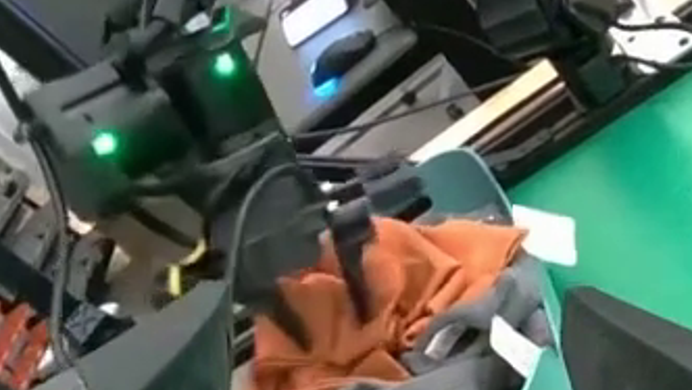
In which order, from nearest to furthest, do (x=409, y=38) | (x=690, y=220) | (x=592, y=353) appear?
(x=592, y=353) → (x=690, y=220) → (x=409, y=38)

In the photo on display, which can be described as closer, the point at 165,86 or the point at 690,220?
the point at 165,86

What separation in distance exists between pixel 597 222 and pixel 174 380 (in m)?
0.55

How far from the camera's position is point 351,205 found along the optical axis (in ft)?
1.40

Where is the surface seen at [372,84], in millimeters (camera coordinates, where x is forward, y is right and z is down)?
(1012, 38, -164)

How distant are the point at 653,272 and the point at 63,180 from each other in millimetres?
403

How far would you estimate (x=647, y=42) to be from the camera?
65.9cm

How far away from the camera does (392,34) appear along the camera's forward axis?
3.304ft

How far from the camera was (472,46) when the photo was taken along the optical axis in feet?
3.20

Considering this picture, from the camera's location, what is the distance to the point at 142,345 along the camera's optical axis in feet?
0.27

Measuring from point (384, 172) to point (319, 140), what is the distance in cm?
60.3

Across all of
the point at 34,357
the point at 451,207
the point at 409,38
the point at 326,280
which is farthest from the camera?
the point at 34,357

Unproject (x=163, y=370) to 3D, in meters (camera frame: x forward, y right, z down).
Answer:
(0.075, -0.020, 0.019)

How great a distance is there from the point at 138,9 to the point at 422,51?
0.67m

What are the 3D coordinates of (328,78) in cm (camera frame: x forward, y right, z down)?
(105.3, -2.8, -18.0)

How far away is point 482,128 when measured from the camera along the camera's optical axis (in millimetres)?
802

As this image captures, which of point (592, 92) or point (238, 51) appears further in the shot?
point (592, 92)

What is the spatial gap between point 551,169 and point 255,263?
405 millimetres

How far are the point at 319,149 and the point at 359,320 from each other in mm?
626

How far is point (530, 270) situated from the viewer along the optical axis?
446 mm

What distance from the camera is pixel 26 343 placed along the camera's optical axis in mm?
3266

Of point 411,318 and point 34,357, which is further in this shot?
point 34,357

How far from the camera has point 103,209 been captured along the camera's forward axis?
348mm
